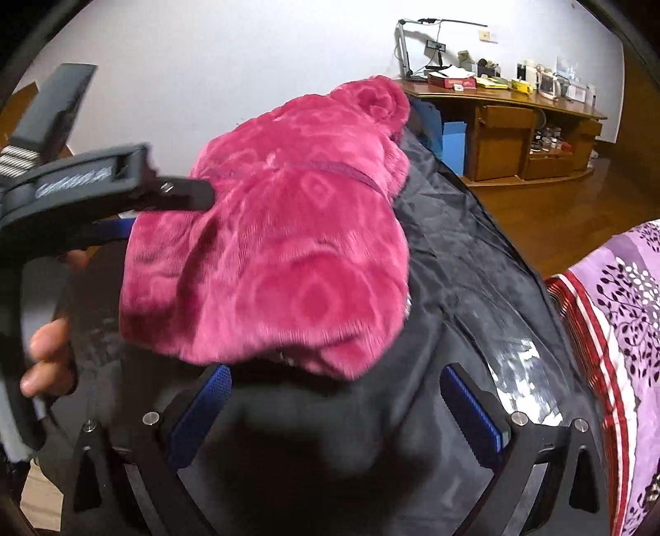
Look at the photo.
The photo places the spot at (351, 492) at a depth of 14.5 cm.
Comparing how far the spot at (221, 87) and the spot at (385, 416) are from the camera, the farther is the spot at (221, 87).
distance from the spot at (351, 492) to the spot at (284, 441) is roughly 7.0 cm
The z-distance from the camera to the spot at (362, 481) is 15.0 cm.
